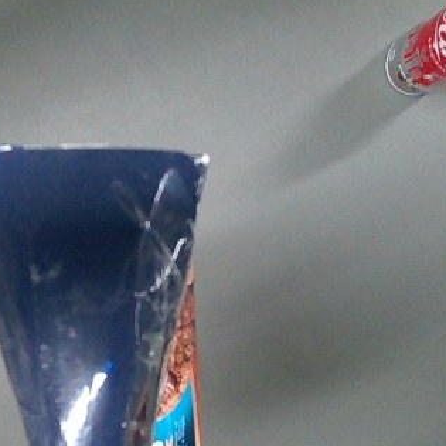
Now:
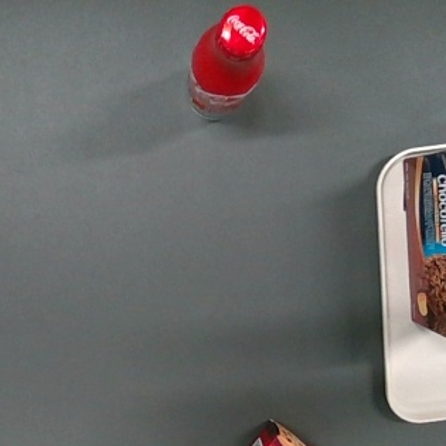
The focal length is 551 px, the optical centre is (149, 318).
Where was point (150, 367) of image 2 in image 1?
[305, 306]
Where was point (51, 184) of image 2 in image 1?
[198, 138]
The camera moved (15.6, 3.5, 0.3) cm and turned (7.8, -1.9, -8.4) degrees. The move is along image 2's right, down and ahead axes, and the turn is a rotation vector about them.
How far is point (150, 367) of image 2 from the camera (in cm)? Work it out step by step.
In image 1: (305, 306)
Lens distortion: small
Corrected for the turn = (305, 306) rotated by (-7.8, 1.9, 8.4) degrees = (321, 406)
Parallax in x = 321 - 150 = 171 px
Pixels from centre = 321 - 149 = 172 px
Depth = (focal length × move right - pixels from centre × move ahead) / parallax = (551 × 15.6 - 172 × 0.3) / 171 = (8595.6 - 51.6) / 171 = 8544 / 171 = 50.0 cm
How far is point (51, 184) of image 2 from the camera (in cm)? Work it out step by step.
In image 1: (198, 138)
Lens distortion: small
Corrected for the turn = (198, 138) rotated by (-7.8, 1.9, 8.4) degrees = (234, 227)
Parallax in x = 234 - 51 = 183 px
Pixels from centre = 234 - 149 = 85 px
Depth = (focal length × move right - pixels from centre × move ahead) / parallax = (551 × 15.6 - 85 × 0.3) / 183 = (8595.6 - 25.5) / 183 = 8570.1 / 183 = 46.8 cm
